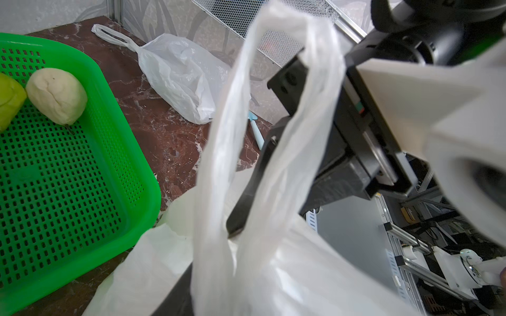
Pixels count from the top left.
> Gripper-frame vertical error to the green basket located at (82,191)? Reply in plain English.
The up/down move of the end effector in its own frame that lines it up with the green basket located at (82,191) is 9.5 cm down.
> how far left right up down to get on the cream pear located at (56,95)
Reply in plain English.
I'd say 33.7 cm to the left and 3.9 cm up.
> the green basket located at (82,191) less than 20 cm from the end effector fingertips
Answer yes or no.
no
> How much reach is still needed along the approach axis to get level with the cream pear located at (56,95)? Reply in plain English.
25.5 cm.
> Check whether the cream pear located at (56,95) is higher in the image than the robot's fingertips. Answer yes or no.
Yes.
